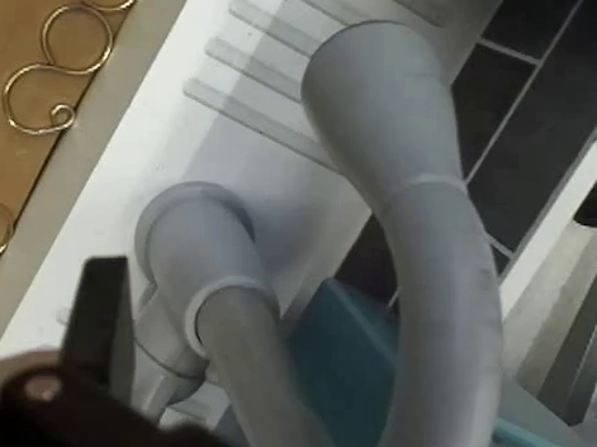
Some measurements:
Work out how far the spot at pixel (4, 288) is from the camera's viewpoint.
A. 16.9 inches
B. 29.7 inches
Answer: A
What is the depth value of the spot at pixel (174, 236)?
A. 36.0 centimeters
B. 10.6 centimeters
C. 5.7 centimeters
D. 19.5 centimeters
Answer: A
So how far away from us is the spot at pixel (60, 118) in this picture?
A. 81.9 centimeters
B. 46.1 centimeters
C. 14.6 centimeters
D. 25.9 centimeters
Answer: B
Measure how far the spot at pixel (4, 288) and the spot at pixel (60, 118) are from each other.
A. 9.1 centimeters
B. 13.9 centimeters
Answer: A
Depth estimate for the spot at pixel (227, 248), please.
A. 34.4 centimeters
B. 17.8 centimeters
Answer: A
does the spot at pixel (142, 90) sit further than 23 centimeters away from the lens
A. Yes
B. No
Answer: A
